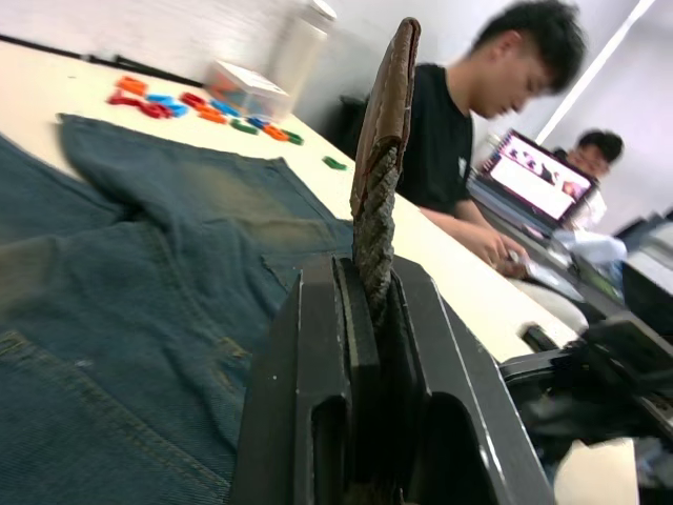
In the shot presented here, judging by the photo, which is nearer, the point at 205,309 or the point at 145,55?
the point at 205,309

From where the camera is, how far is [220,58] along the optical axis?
0.758 meters

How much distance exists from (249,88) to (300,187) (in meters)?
0.260

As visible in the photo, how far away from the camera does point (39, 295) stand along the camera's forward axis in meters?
0.237

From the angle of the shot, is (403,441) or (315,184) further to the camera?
(315,184)

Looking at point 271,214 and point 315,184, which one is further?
point 315,184

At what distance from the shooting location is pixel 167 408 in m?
0.217

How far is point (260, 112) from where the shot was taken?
0.762 metres

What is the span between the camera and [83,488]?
173 mm

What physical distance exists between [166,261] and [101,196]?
0.093 metres

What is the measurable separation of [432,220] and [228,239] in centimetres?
54.0

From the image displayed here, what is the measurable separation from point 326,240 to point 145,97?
1.168 ft

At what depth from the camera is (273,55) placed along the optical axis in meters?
0.838

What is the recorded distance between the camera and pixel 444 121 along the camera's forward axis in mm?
954

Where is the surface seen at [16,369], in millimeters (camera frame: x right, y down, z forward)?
(-155, 58, 200)

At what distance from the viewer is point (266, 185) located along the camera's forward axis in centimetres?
52.4

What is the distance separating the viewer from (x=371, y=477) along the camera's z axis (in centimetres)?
6.4

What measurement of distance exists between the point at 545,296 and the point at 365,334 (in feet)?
3.064

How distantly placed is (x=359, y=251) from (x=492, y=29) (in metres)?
1.010

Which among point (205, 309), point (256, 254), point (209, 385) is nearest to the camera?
point (209, 385)

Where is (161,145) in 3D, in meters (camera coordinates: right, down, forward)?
(-0.195, -0.120, 0.469)

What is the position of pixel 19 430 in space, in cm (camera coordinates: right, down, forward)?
(-13.8, 7.9, 18.1)

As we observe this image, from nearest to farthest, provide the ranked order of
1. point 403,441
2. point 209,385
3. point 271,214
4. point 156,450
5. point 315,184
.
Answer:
point 403,441, point 156,450, point 209,385, point 271,214, point 315,184
